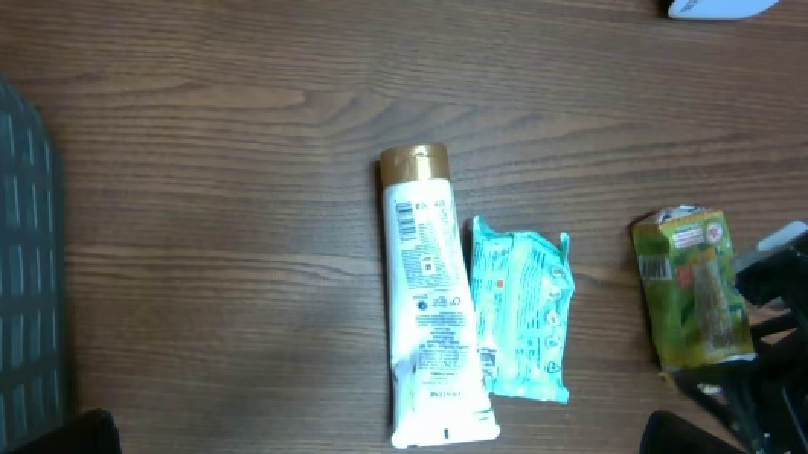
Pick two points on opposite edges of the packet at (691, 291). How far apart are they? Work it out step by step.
True size ~ 11.5 cm
Edges: (675, 207), (706, 363)
Size in the image = sqrt((706 - 675)**2 + (363 - 207)**2) = 159 px
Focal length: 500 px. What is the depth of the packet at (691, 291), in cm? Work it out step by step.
Depth = focal length * true size / size in the image = 500 * 11.5 / 159 = 36.2 cm
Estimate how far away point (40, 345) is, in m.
0.276
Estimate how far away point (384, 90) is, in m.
0.375
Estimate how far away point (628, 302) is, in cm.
39.3
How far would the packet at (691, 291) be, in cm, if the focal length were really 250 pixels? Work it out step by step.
Depth = focal length * true size / size in the image = 250 * 11.5 / 159 = 18.1 cm
